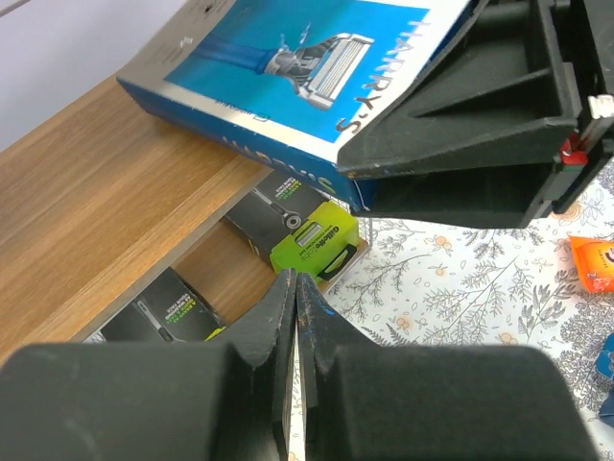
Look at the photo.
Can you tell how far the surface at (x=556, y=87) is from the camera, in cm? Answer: Somewhere near 11.9 centimetres.
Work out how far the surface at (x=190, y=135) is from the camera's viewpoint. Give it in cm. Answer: It's about 25.9 centimetres away.
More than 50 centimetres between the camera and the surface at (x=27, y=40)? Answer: no
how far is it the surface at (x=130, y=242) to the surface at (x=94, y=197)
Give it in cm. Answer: About 5.3 centimetres.
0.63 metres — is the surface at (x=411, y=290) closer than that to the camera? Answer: yes
